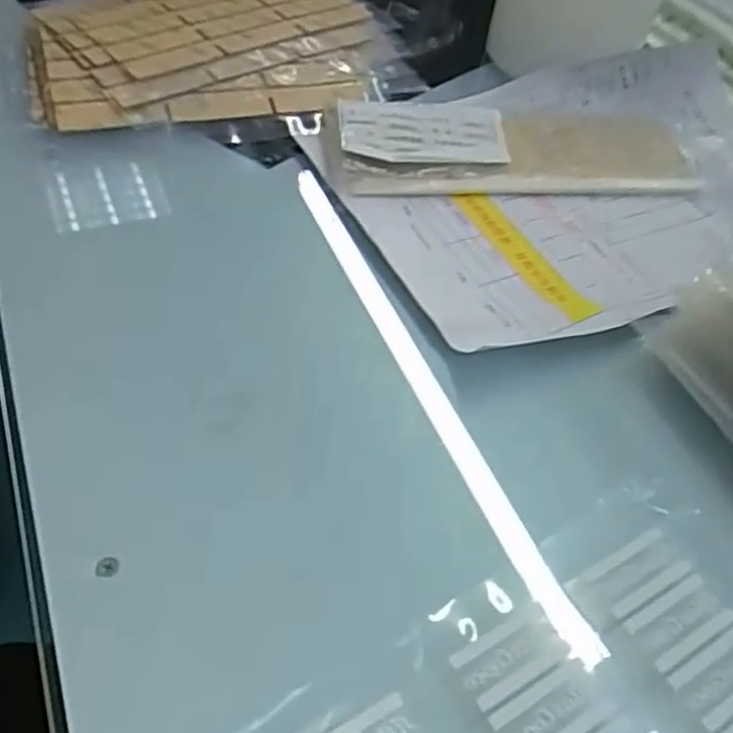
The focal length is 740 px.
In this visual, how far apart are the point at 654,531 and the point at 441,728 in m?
0.117

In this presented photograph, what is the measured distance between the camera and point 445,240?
0.396 m

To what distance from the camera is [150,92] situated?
1.391 feet

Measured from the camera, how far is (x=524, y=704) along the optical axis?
244mm

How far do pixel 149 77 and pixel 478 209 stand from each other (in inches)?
8.11

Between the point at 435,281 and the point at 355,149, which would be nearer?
the point at 435,281

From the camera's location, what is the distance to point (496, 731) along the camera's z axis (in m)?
0.238

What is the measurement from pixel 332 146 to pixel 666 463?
0.802 feet

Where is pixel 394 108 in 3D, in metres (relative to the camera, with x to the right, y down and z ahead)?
(0.017, -0.153, 0.441)

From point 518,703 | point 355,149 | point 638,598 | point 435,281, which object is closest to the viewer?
point 518,703

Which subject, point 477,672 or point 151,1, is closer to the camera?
point 477,672

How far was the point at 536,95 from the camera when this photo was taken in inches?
19.33

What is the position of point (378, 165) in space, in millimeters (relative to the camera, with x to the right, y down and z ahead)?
(6, -111, 407)

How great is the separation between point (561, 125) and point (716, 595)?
28.7 cm

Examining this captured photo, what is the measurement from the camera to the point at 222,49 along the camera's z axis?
0.459m

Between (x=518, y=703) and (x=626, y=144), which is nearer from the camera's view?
(x=518, y=703)

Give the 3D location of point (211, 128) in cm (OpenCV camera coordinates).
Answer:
(-8.9, -13.7, 42.6)

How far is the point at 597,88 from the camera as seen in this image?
498 mm

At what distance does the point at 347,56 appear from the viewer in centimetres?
48.7

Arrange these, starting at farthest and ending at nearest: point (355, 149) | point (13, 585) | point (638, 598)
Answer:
point (13, 585)
point (355, 149)
point (638, 598)

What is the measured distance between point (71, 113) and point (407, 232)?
0.649ft

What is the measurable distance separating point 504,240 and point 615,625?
20.9cm

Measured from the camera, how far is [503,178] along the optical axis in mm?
425
